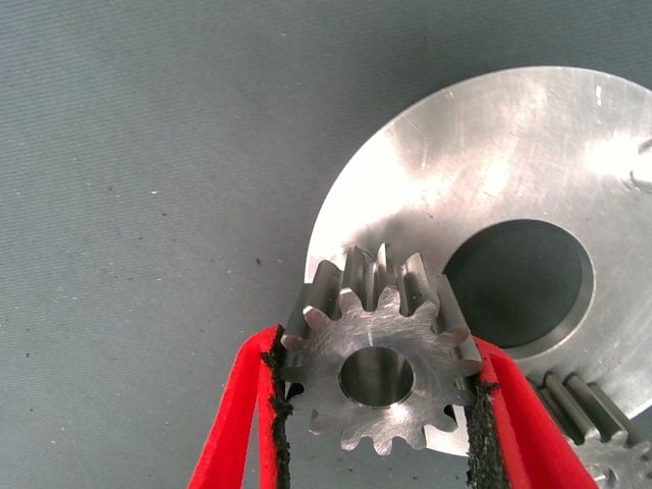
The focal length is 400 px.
pixel (x=52, y=386) depth estimate (inches): 6
pixel (x=254, y=192) depth estimate (inches): 5
pixel (x=463, y=79) depth estimate (inches): 4
pixel (x=489, y=271) depth estimate (inches): 5
pixel (x=528, y=358) depth estimate (inches): 5
